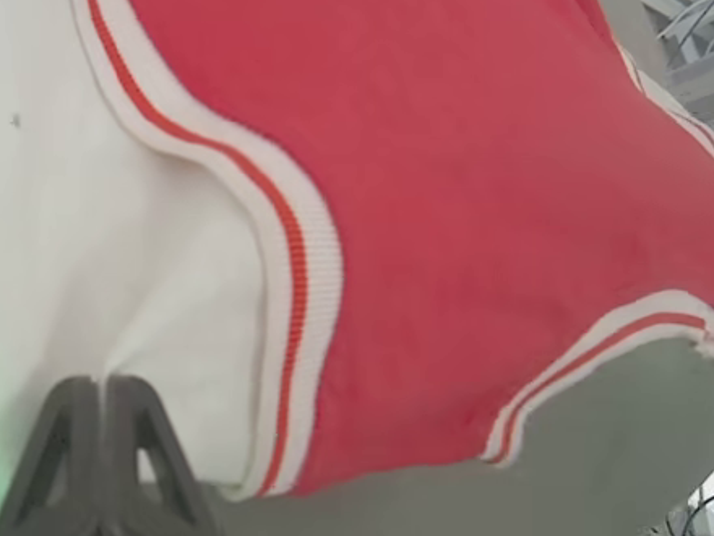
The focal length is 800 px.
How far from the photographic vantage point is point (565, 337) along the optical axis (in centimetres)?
24.8

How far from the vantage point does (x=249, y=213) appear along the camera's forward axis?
16.1 cm

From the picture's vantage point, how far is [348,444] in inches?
6.92

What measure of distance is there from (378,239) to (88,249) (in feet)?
0.273

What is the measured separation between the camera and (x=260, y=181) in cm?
16.4

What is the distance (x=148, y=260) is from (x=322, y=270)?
38 mm

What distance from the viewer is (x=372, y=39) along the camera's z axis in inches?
9.17

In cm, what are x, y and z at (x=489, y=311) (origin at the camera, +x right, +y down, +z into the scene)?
(3.2, 1.1, 22.5)

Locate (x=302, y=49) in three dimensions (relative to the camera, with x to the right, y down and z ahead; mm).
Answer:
(-14, -55, 206)

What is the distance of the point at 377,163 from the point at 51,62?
3.62 inches

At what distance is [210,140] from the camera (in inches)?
6.43

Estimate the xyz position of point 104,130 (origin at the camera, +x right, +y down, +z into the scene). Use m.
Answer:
(-0.048, -0.027, 0.149)

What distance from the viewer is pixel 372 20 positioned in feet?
0.774

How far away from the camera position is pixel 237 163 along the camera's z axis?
16.3 centimetres

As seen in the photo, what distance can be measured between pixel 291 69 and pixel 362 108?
0.025m

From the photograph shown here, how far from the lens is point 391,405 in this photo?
185mm

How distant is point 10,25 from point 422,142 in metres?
0.122

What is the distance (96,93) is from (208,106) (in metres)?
0.027
